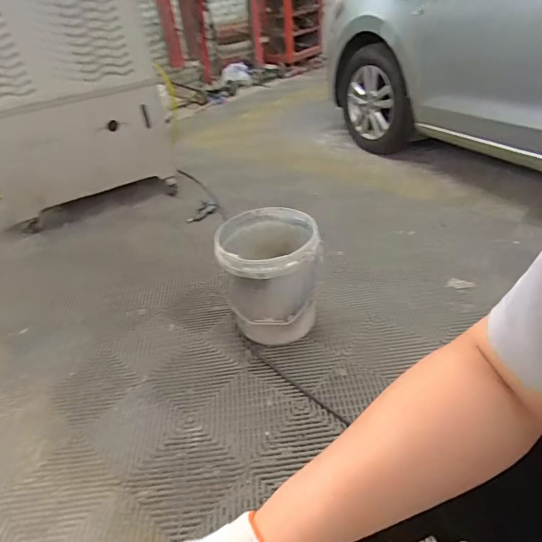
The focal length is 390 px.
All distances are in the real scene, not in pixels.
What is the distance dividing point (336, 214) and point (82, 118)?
1.16 metres

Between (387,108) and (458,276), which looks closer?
(458,276)

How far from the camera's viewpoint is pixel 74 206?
181.9cm

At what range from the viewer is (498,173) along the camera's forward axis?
66.98 inches

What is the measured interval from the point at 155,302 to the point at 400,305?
844 millimetres

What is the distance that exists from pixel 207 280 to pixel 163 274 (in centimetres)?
18.1

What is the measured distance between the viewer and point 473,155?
1797 millimetres

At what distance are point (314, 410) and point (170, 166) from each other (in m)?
1.60

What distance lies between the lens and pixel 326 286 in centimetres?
141.3

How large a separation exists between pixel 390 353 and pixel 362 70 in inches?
62.70

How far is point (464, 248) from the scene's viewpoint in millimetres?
1455

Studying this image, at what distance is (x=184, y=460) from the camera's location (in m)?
0.93

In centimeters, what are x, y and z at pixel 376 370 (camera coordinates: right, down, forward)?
(29.5, 28.0, 110.2)

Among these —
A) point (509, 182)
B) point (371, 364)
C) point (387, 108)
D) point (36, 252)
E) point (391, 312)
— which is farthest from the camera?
point (387, 108)

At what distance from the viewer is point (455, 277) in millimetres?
1382

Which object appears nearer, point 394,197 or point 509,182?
point 509,182

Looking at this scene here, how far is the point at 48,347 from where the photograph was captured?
125.3 cm

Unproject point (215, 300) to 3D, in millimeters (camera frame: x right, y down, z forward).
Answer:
(-197, 104, 1378)

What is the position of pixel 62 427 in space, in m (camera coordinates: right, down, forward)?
(-0.541, 0.407, 1.018)

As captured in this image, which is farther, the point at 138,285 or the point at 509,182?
the point at 509,182

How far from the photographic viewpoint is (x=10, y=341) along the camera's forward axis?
4.157ft

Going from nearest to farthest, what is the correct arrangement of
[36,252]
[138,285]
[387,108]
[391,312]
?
1. [391,312]
2. [138,285]
3. [36,252]
4. [387,108]

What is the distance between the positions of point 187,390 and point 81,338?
17.35 inches
